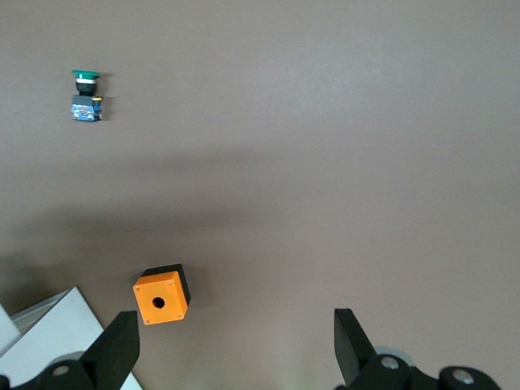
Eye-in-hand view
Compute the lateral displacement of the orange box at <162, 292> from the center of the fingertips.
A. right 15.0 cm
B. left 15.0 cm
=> B
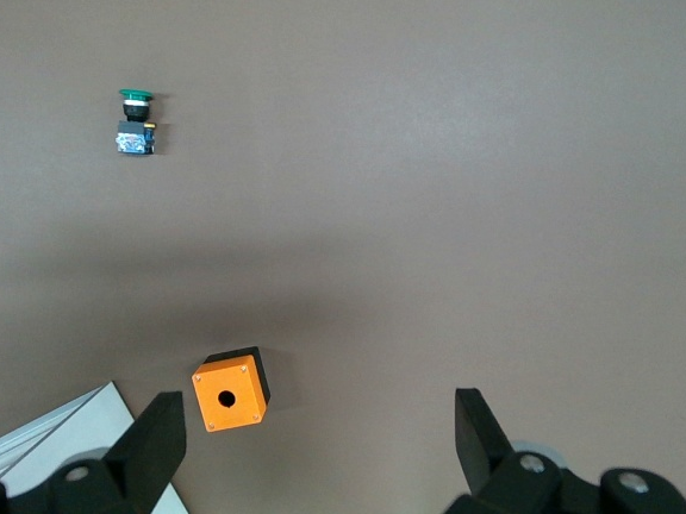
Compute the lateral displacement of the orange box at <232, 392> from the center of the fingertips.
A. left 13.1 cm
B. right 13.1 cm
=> A
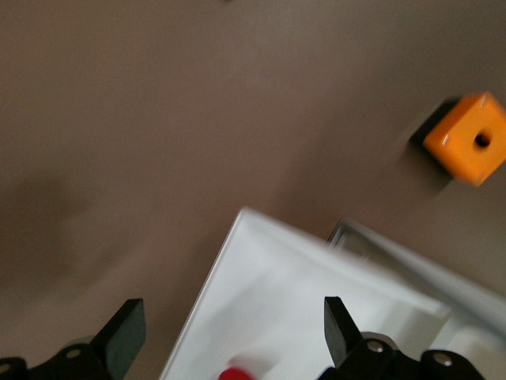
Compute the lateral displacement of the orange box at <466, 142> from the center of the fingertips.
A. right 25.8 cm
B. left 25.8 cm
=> A
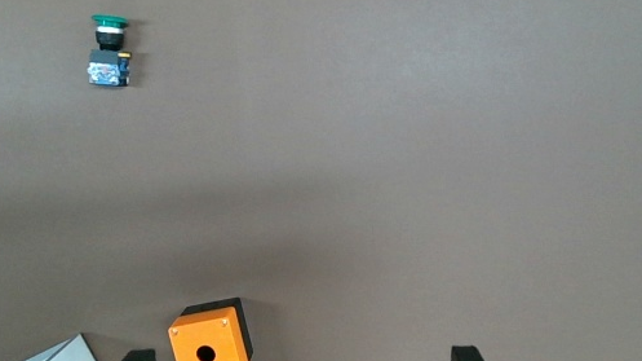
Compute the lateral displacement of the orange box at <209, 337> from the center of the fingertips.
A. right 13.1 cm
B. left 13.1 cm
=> B
